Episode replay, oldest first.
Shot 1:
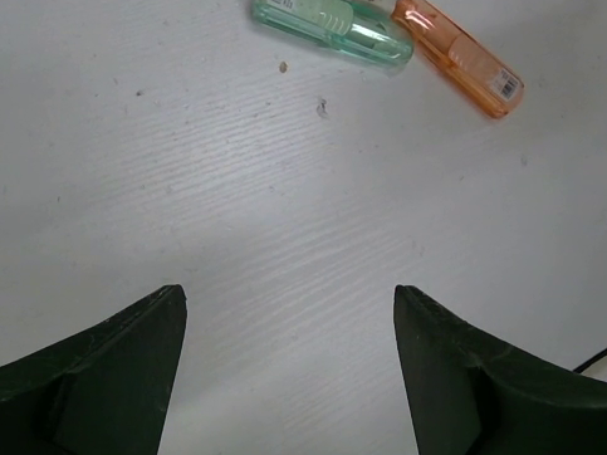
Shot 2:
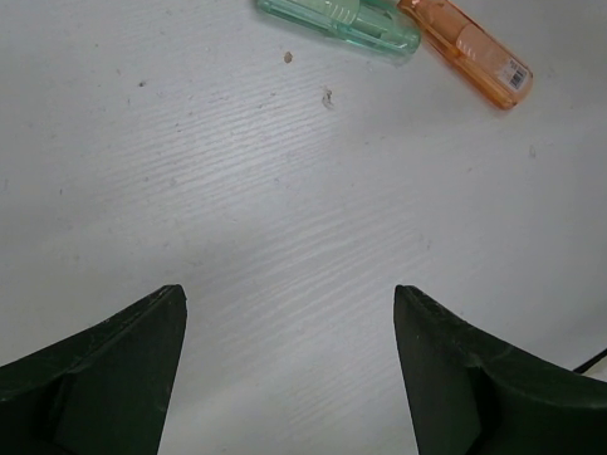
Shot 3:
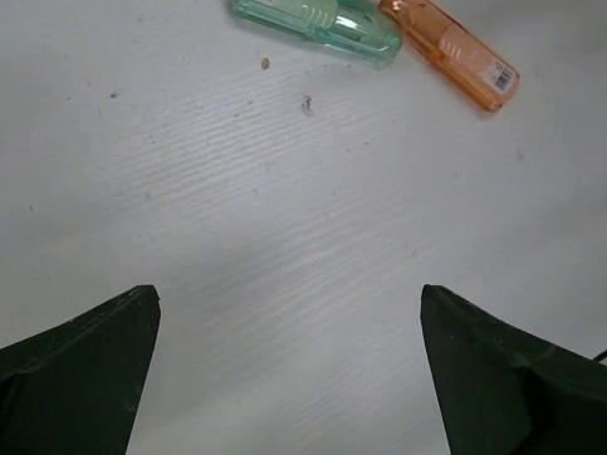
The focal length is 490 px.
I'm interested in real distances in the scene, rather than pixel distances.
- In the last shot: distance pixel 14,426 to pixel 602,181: 0.300 m.
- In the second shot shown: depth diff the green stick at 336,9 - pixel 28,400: 0.171 m.
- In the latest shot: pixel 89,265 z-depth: 0.201 m.
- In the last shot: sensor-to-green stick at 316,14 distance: 0.232 m.
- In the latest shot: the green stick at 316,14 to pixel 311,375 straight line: 0.166 m.
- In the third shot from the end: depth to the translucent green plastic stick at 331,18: 0.243 m.
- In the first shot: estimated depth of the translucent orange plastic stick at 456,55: 0.260 m.
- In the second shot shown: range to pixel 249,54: 0.236 m.
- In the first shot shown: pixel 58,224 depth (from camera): 0.206 m.
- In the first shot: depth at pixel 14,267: 0.199 m.
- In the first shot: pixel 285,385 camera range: 0.221 m.
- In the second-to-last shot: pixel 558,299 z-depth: 0.261 m.
